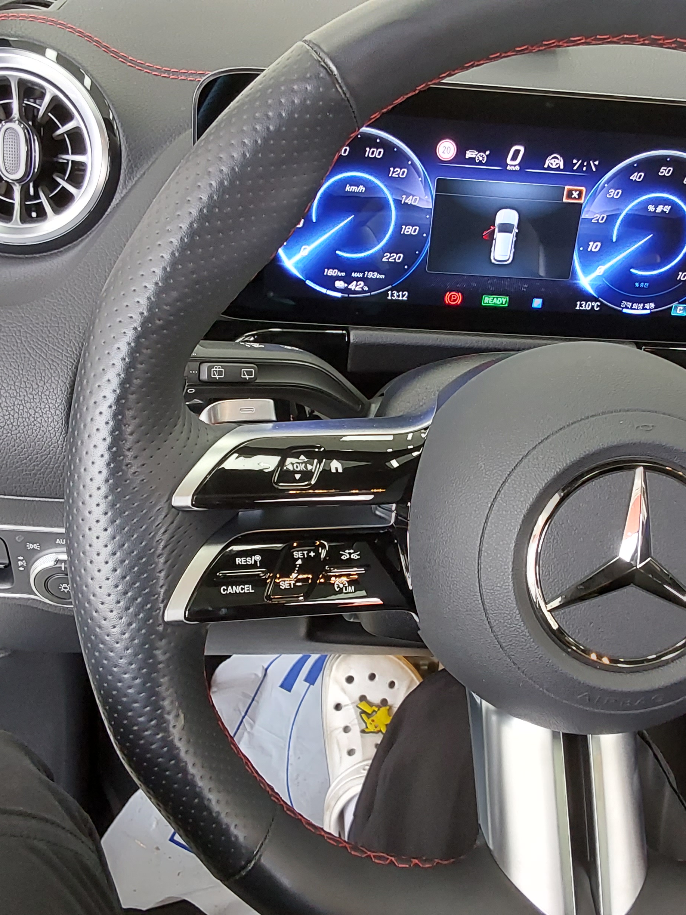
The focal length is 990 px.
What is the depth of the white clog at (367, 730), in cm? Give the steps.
Edges: (404, 657), (323, 828)
Actual size ≈ 18.4 cm
Apparent size = sqrt((404 - 323)^2 + (828 - 657)^2) = 189 px
Distance = focal length * actual size / apparent size = 990 * 18.4 / 189 = 96.4 cm
